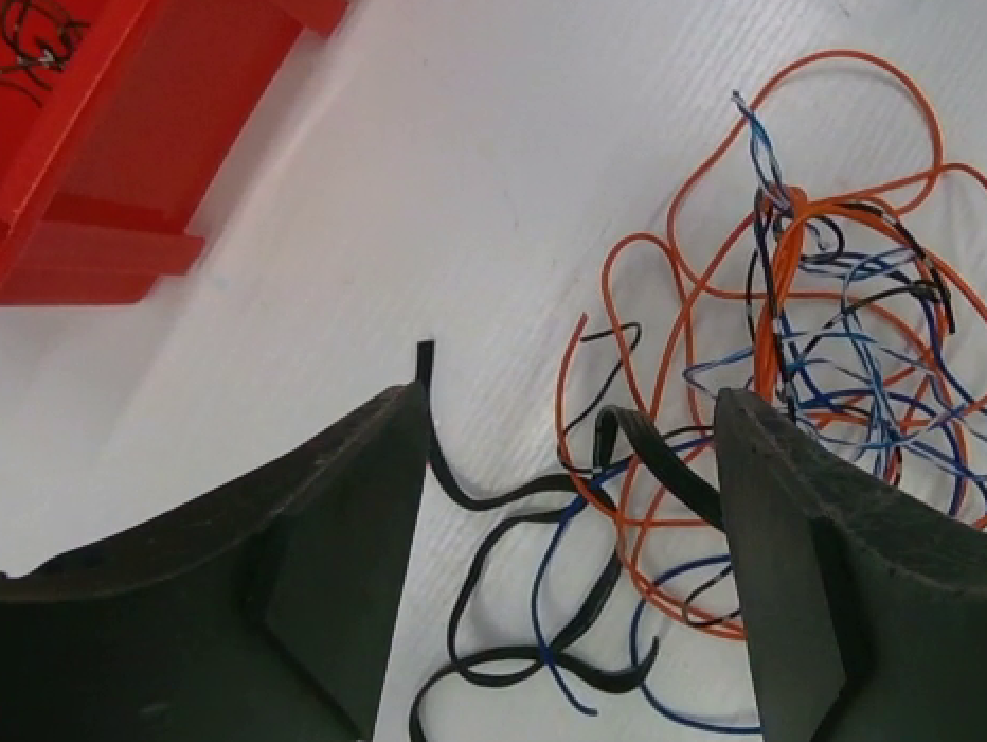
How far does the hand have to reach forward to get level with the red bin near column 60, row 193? Around 7 centimetres to go.
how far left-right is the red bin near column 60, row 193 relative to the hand Looks like 13 centimetres to the left.
